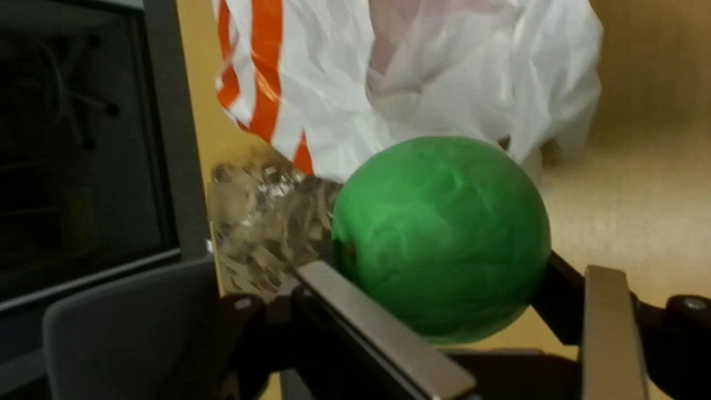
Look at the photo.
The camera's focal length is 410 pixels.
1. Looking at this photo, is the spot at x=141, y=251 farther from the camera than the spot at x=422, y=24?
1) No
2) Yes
2) Yes
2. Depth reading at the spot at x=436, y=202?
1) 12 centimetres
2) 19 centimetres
1) 12 centimetres
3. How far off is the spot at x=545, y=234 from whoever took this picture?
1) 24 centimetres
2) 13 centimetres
2) 13 centimetres
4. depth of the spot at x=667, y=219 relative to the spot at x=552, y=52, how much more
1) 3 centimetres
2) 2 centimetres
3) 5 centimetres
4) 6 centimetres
3) 5 centimetres
